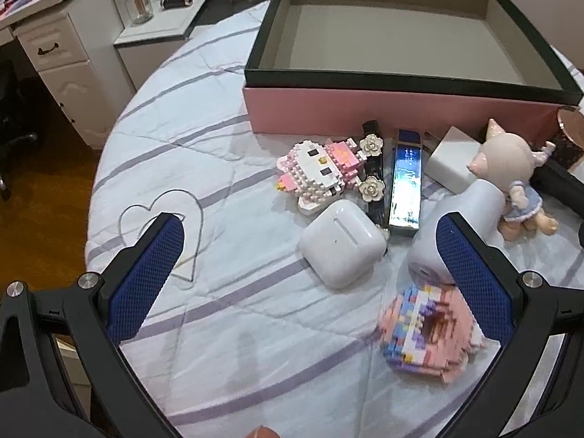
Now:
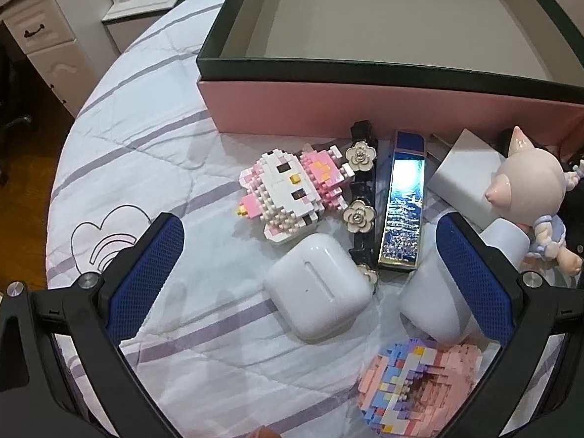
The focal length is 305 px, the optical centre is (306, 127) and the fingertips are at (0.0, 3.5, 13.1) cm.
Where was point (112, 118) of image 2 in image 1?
[156, 121]
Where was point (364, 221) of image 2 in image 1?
[376, 192]
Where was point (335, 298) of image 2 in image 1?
[358, 245]
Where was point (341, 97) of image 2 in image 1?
[355, 101]
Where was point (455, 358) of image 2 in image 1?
[457, 296]
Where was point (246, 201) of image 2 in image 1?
[284, 179]
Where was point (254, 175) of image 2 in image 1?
[290, 159]
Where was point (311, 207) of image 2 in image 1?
[336, 181]
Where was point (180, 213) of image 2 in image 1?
[225, 194]
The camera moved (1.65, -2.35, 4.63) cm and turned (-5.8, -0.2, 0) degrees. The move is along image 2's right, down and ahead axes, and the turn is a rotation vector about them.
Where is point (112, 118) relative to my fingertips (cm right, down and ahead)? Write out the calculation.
Same point in image 1: (156, 121)
Lens distortion: too large to triangulate
Depth by eye ≈ 19.9 cm
Right of the camera ≈ -14.9 cm
Down from the camera ≈ -0.6 cm
Offset = (right, down, depth) − fingertips = (-14.9, -0.6, 19.9) − (0.0, 3.5, 13.1) = (-14.9, -4.1, 6.8) cm
Would the fingertips close on that exact spot? no
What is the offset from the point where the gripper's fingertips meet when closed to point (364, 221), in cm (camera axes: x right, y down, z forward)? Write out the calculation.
Same point in image 1: (376, 192)
Lens distortion: small
Without the rotation = (376, 192) rotated by (5.8, 0.2, 0) degrees = (376, 160)
Shift in y = 160 − 221 = -61 px
Pixels from centre = 160 − 127 = 33 px
Depth = (focal length × move down − pixels from centre × move ahead) ÷ shift = (305 × (-2.35) − 33 × 4.63) ÷ (-61) = (-716.75 − 152.79) ÷ (-61) = -869.54 ÷ (-61) = 14.3 cm
Right of the camera ≈ 2.8 cm
Down from the camera ≈ 4.6 cm
Offset = (right, down, depth) − fingertips = (2.8, 4.6, 14.3) − (0.0, 3.5, 13.1) = (2.8, 1.1, 1.2) cm
Would the fingertips close on that exact spot? maybe
